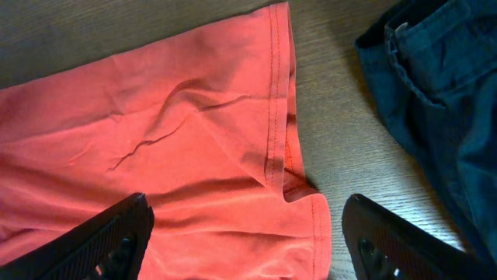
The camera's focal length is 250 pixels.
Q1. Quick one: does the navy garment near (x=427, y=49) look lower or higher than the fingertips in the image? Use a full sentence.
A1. The navy garment near (x=427, y=49) is higher in the image.

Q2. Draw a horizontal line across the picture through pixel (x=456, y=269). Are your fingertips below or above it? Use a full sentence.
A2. In the picture, the fingertips are above pixel (x=456, y=269).

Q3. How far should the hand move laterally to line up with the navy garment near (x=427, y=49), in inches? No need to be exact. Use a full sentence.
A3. Lining my fingers up with the navy garment near (x=427, y=49) takes a sideways move of 3 inches to the right.

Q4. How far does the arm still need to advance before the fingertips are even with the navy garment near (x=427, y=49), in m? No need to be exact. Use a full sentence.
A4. The gripper's remaining advance to be level with the navy garment near (x=427, y=49) is 0.05 meters.

